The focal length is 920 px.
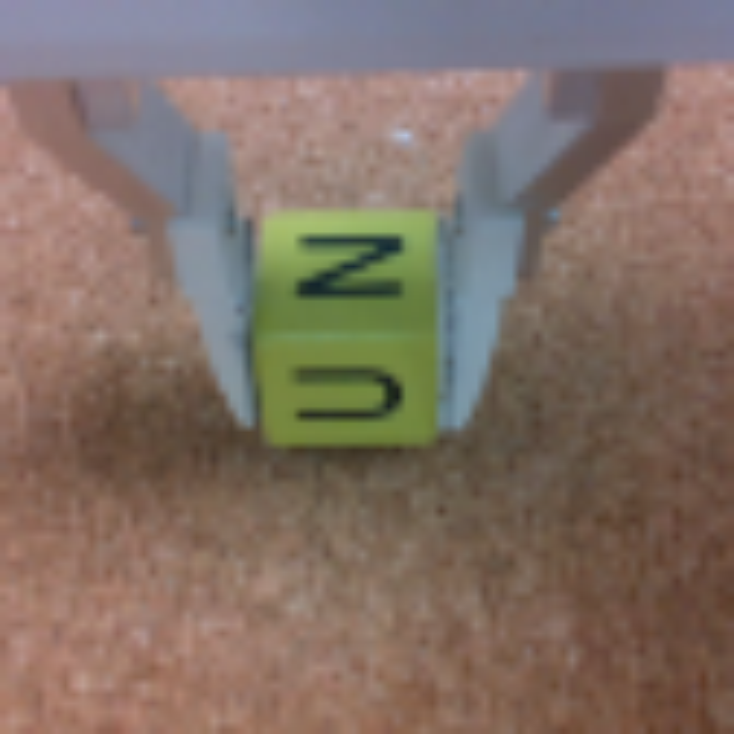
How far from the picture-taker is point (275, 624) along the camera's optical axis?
0.17 metres

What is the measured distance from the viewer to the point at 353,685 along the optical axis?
0.17 meters

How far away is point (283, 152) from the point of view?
26.2 centimetres

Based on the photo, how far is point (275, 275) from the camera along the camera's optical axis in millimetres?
177

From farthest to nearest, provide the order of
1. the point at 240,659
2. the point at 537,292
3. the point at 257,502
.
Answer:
the point at 537,292 → the point at 257,502 → the point at 240,659

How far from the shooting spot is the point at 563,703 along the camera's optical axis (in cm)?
16.3

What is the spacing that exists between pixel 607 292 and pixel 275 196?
0.303 feet

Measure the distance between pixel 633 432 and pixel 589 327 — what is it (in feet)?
0.10

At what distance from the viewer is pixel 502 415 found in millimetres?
203

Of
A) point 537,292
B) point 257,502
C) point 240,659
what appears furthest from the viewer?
point 537,292

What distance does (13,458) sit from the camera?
20.1cm

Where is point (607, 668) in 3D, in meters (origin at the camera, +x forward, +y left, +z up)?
(0.167, -0.042, -0.054)

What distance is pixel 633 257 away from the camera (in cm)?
23.1

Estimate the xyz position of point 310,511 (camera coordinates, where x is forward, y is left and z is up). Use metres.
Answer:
(0.189, 0.014, -0.030)

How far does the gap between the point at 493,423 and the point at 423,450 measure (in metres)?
0.02

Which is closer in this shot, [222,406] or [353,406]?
[353,406]

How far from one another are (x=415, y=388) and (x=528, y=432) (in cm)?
3.5

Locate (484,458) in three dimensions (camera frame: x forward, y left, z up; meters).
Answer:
(0.196, -0.023, -0.019)

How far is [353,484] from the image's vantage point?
0.19 metres

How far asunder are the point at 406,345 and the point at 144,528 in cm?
6.7

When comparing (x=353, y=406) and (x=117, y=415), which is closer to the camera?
(x=353, y=406)

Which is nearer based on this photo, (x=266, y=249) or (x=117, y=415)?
(x=266, y=249)

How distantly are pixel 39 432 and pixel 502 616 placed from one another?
10.8cm
